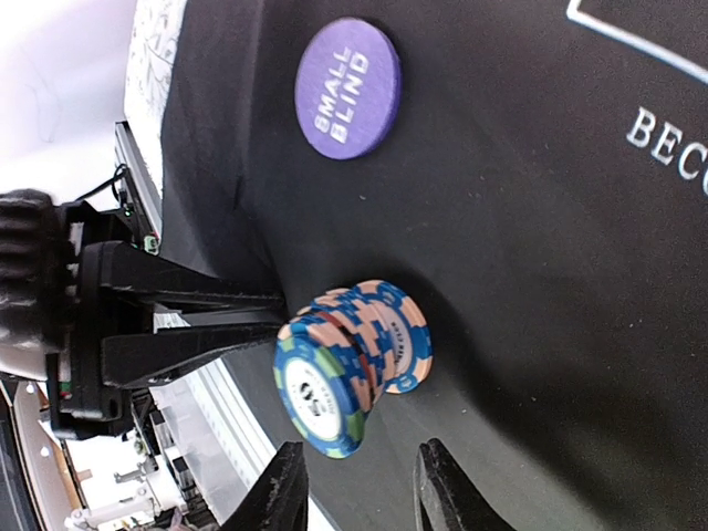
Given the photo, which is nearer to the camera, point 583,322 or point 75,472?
point 583,322

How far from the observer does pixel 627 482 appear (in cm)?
6.8

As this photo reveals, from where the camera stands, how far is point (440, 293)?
105mm

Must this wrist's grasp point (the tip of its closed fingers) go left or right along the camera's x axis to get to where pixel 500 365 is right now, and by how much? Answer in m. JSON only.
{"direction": "right", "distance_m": 0.038}

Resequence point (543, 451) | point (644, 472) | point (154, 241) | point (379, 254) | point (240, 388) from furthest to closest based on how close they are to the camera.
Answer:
point (154, 241)
point (240, 388)
point (379, 254)
point (543, 451)
point (644, 472)

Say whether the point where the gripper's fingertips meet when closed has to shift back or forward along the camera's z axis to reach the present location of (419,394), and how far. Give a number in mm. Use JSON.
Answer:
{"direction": "forward", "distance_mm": 26}

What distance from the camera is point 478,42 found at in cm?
7.9

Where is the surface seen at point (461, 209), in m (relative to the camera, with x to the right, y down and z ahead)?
(0.027, -0.014, 0.094)

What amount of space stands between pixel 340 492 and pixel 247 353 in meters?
0.099

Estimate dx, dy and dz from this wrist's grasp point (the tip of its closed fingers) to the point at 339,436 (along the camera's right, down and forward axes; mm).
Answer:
(-6, -4, 6)

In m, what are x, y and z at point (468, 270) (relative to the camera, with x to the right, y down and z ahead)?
(0.030, 0.002, 0.097)

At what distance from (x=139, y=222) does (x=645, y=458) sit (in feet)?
1.420

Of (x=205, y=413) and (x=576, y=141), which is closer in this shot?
(x=576, y=141)

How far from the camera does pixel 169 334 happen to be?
0.438ft

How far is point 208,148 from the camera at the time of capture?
0.205 meters

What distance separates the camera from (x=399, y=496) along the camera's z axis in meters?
0.139

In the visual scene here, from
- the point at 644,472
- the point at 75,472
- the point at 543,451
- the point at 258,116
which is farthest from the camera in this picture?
the point at 75,472

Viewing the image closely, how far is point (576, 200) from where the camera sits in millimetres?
71

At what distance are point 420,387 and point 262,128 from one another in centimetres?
12.4

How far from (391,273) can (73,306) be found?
0.124m

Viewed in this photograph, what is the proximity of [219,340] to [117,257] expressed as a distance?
0.054 meters

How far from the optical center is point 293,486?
80mm

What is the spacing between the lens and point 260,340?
15.4cm

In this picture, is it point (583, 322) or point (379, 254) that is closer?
point (583, 322)

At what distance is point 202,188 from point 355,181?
141 mm

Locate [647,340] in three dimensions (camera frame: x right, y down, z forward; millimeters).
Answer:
(63, 17, 64)

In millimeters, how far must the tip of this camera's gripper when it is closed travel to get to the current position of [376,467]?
64
